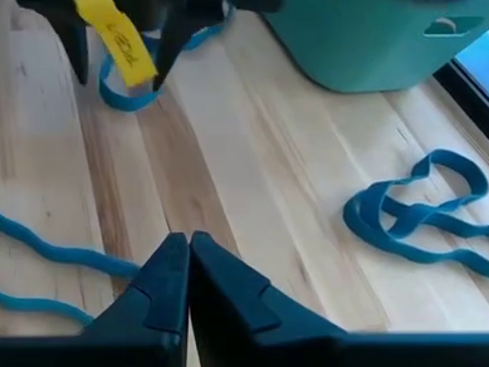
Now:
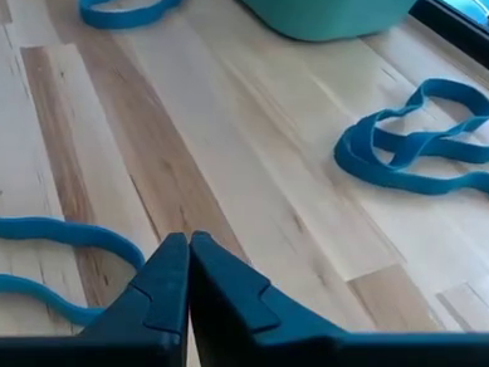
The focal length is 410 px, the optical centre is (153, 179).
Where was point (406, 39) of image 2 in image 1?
[424, 101]
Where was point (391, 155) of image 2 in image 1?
[393, 220]
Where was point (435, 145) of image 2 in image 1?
[433, 217]
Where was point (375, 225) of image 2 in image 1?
[369, 286]
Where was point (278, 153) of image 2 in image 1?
[294, 205]
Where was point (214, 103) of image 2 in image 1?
[243, 146]
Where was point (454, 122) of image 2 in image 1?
[453, 194]
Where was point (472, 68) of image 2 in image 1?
[477, 140]
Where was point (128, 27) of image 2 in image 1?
hidden
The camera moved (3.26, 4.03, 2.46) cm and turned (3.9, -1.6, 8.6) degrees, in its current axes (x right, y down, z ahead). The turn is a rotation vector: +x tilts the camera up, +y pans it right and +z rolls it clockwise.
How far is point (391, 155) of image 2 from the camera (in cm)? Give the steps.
In image 1: (393, 220)
Lens distortion: small
Without the rotation = (393, 220) rotated by (-3.9, 1.6, -8.6) degrees = (416, 211)
Shift in y = 211 - 155 = 56 px
Pixels from centre = 211 - 179 = 32 px
Depth = (focal length · move down - pixels from centre · move ahead) / shift = (410 · 4.03 - 32 · 2.46) / 56 = (1652.3 - 78.72) / 56 = 1573.58 / 56 = 28.1 cm
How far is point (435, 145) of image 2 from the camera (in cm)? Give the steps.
In image 1: (433, 217)
Lens distortion: small
Without the rotation = (433, 217) rotated by (-3.9, 1.6, -8.6) degrees = (456, 202)
Shift in y = 202 - 145 = 57 px
Pixels from centre = 202 - 179 = 23 px
Depth = (focal length · move down - pixels from centre · move ahead) / shift = (410 · 4.03 - 23 · 2.46) / 57 = (1652.3 - 56.58) / 57 = 1595.72 / 57 = 28.0 cm
